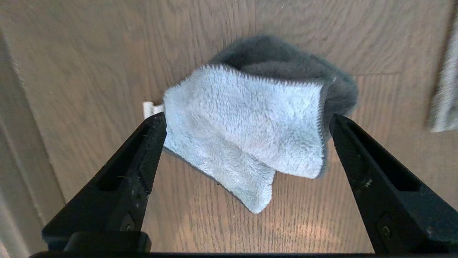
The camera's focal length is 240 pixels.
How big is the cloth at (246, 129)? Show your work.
True span: about 16.3 cm
Endpoints: (193, 166), (337, 67)
Apparent span = sqrt((337 - 193)^2 + (166 - 67)^2) = 175 px
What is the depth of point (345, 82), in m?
0.193
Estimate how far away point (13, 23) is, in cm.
20.9
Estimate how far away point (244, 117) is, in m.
0.156
